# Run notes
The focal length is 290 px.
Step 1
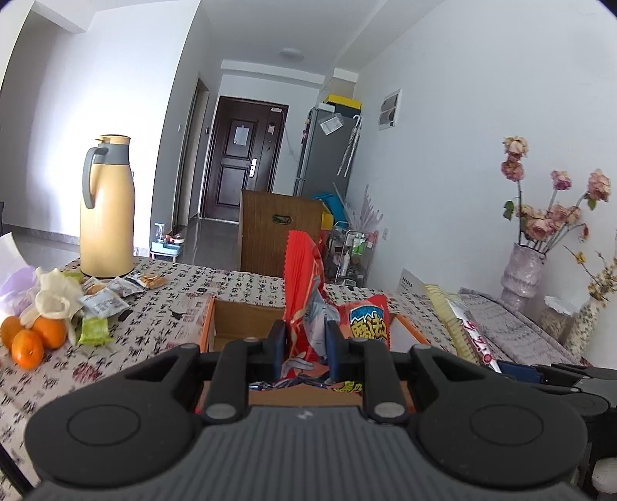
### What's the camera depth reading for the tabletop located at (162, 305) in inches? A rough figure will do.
19 inches from the camera.

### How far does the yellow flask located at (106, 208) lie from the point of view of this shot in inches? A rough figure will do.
The depth is 19 inches.

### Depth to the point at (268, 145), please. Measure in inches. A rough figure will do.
The point at (268, 145) sits about 179 inches away.

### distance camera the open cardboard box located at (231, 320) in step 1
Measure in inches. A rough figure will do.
Its depth is about 17 inches.

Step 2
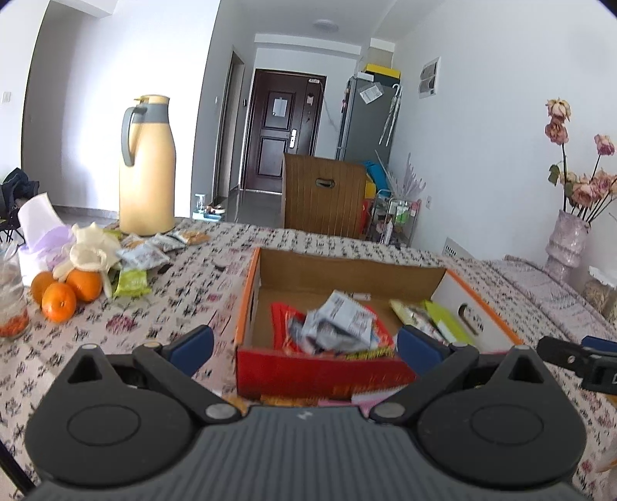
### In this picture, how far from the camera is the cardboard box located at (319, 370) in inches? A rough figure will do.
About 9 inches from the camera.

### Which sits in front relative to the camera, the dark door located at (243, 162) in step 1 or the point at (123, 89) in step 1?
Pretty sure it's the point at (123, 89) in step 1.

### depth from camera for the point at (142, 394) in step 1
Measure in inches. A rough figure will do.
The camera is 2 inches from the point at (142, 394) in step 1.

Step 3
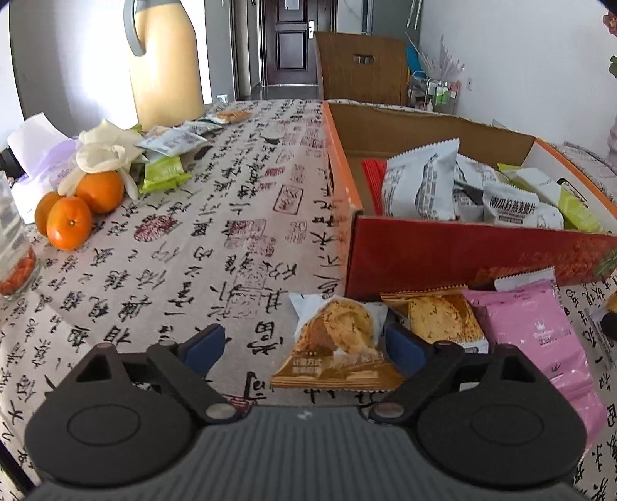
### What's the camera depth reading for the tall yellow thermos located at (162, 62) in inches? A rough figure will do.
The tall yellow thermos located at (162, 62) sits about 14 inches away.

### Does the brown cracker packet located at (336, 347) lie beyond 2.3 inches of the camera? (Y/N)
Y

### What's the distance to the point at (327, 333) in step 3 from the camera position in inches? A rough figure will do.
Maybe 5 inches.

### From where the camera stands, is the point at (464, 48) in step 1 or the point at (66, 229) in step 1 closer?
Closer: the point at (464, 48) in step 1

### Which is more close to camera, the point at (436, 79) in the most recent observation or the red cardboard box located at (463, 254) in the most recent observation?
Closer: the red cardboard box located at (463, 254) in the most recent observation

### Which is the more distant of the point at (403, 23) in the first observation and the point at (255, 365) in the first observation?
The point at (403, 23) in the first observation, I'd say.

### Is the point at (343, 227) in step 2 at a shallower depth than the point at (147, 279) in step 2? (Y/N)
N

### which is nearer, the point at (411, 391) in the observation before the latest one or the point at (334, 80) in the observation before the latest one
The point at (411, 391) in the observation before the latest one is the nearer one.

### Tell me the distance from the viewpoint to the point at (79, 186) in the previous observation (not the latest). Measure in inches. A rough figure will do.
The camera is 99 inches from the point at (79, 186) in the previous observation (not the latest).

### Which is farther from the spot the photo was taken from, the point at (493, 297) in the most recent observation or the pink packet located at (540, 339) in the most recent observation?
I'd go with the point at (493, 297) in the most recent observation.

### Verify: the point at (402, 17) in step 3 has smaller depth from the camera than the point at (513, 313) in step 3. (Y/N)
N

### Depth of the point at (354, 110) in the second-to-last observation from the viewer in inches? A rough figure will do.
Estimated at 110 inches.

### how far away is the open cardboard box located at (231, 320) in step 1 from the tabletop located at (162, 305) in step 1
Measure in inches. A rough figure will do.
roughly 6 inches

